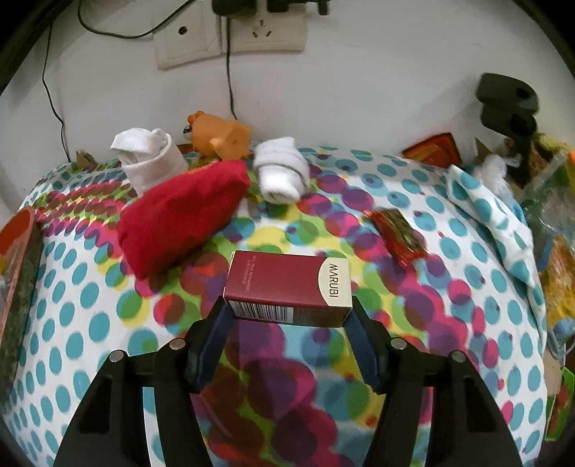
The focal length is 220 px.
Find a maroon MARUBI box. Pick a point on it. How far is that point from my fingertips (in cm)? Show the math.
Where the fingertips would meet: pixel (289, 304), depth ~ 12.9 cm
Maroon MARUBI box: pixel (290, 289), depth ~ 10.2 cm
Ahead = object depth - fingertip depth = 10.2 - 12.9 = -2.7 cm
Right of the fingertips ~ 0.0 cm
Down from the fingertips ~ -1.5 cm
Total distance = sqrt(ahead**2 + right**2 + down**2) = sqrt((-2.7)**2 + 0.0**2 + (-1.5)**2) = 3.1 cm
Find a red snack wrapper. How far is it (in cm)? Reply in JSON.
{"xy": [400, 239], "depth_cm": 13.5}
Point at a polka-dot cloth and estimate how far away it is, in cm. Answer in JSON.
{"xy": [288, 398], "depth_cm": 9.3}
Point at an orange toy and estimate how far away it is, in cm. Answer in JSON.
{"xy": [214, 137], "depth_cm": 18.6}
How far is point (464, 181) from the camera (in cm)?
15.9
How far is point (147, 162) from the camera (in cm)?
15.2
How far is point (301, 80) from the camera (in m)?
0.19
